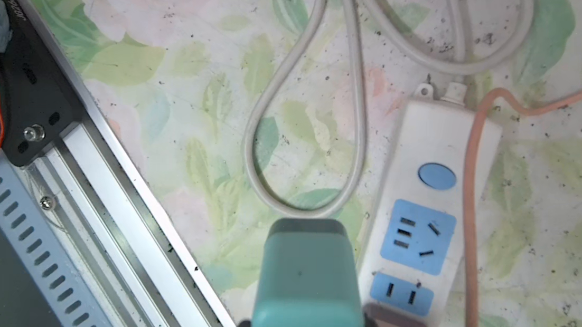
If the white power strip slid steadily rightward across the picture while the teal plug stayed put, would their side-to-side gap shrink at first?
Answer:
No.
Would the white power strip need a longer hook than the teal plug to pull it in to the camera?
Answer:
Yes.
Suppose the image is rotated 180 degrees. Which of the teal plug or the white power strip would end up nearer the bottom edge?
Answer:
The white power strip.
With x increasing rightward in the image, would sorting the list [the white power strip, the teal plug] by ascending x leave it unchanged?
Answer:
No.
